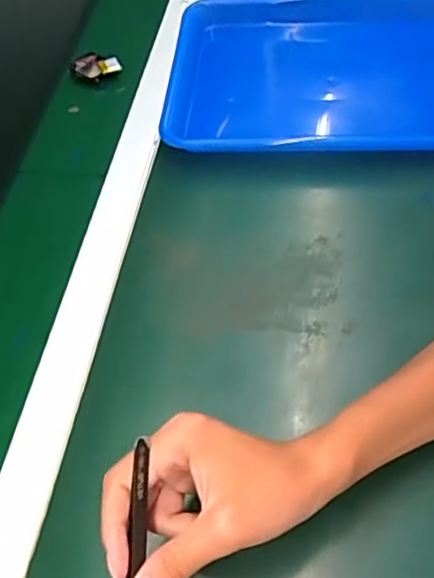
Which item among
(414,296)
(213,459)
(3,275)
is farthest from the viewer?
(3,275)

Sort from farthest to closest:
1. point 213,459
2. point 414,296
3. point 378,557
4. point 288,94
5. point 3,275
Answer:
point 288,94, point 3,275, point 414,296, point 378,557, point 213,459

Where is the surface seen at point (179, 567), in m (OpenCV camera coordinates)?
(-0.019, 0.146, 0.321)

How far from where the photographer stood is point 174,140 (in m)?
0.592

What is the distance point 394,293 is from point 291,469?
0.212 metres

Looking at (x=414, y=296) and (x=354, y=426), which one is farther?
(x=414, y=296)

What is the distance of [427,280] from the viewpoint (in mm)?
508

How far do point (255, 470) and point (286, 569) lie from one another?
9.2cm

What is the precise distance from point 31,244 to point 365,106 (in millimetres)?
352

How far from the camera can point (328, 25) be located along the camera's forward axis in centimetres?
70.6

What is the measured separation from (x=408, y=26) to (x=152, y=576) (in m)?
0.607

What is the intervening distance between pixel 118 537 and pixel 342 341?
228mm

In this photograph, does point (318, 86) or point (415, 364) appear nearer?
point (415, 364)

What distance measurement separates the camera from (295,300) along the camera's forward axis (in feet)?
1.657

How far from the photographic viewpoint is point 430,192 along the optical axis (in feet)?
1.861

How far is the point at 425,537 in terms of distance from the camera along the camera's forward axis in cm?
38.5

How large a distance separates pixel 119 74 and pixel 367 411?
501 millimetres

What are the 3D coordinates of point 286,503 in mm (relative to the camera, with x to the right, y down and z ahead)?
(38, 117, 332)

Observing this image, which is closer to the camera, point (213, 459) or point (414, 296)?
point (213, 459)

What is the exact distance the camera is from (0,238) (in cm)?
59.0

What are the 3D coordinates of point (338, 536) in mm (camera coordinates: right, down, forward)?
(78, 160, 389)

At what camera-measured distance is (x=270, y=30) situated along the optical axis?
0.711 m

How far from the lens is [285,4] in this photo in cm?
71.3
